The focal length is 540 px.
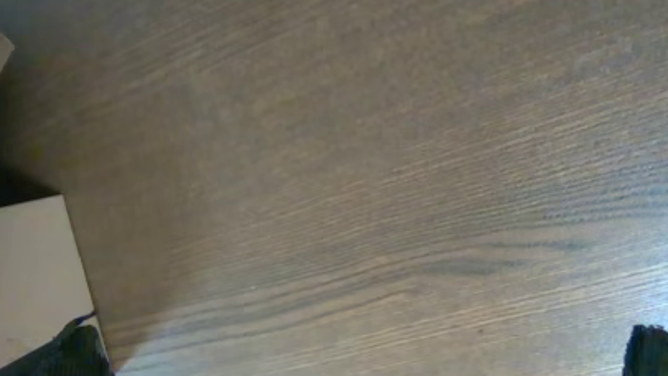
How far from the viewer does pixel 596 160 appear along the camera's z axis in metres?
0.276

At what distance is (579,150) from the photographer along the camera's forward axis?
0.277 meters

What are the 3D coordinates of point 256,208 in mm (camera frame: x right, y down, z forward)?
(-48, 13, 342)

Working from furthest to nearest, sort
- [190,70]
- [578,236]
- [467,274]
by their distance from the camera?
1. [190,70]
2. [467,274]
3. [578,236]

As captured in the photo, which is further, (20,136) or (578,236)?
(20,136)

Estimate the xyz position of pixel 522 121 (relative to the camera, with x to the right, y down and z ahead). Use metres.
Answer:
(0.103, -0.036, 0.284)

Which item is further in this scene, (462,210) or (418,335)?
(418,335)

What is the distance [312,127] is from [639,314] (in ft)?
0.690

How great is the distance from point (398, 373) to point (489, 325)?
0.211 ft

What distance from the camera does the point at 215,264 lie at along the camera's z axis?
35.8cm

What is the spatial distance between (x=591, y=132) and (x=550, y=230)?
2.26 inches

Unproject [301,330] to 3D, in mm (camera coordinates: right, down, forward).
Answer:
(-20, 90, 347)

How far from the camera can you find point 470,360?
1.036 ft

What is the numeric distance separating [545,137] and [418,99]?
73mm

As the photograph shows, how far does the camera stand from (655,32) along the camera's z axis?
25.6 cm

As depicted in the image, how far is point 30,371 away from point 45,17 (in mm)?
355

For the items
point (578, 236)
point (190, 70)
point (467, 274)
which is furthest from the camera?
point (190, 70)

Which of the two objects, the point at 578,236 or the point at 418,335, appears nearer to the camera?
the point at 578,236

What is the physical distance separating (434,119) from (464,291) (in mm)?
101

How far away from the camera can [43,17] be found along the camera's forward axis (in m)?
0.367

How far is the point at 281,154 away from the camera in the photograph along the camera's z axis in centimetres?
33.1

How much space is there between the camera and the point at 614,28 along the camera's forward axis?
0.262 metres

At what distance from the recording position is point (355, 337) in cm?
33.6
